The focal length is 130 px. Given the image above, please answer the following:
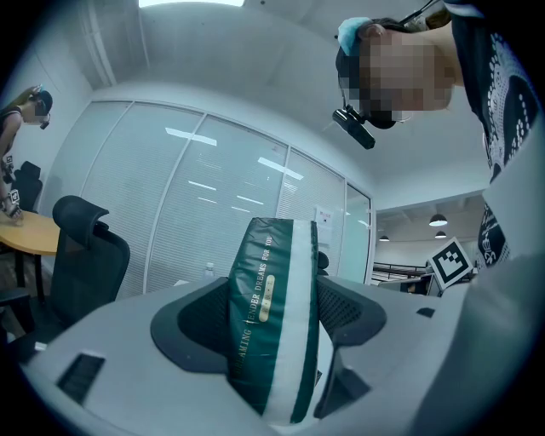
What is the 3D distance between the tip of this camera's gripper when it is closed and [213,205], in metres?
1.132

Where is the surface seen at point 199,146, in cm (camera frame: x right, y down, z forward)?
(-71.6, -71.7, 110.8)

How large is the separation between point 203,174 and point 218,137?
46.2 cm

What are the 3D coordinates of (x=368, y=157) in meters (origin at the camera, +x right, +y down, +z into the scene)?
(2.249, -1.373, 2.372)

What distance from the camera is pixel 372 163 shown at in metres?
2.404

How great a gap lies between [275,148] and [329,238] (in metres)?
1.337

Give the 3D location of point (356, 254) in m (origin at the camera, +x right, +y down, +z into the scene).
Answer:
(1.393, 0.610, 1.810)

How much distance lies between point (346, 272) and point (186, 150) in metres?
2.549

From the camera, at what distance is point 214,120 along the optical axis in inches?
46.94

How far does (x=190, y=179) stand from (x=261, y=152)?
81.5 cm

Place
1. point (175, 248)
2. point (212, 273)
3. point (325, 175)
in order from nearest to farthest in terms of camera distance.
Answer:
point (212, 273), point (175, 248), point (325, 175)

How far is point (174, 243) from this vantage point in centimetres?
93.3

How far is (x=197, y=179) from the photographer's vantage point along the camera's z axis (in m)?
1.074

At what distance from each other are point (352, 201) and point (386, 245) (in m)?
4.159

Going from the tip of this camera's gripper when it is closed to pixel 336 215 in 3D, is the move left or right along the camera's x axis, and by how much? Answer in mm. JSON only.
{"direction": "right", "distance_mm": 927}

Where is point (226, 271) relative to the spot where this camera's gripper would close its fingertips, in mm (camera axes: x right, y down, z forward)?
(-406, 438, 958)

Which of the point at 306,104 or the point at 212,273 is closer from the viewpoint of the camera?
the point at 212,273

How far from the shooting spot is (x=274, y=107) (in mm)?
1558

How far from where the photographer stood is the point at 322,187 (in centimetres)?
164.8

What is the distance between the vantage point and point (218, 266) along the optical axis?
105.0 centimetres

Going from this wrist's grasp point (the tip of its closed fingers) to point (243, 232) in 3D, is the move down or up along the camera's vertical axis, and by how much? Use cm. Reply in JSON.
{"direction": "down", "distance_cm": 9.1}

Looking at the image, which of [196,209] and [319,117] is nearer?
[196,209]

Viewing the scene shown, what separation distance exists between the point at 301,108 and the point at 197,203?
7.196 ft

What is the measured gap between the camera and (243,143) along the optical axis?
129.2 cm

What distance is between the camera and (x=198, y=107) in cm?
114.5

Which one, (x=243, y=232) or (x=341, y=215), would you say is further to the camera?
(x=341, y=215)

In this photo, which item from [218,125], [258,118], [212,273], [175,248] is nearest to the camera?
[212,273]
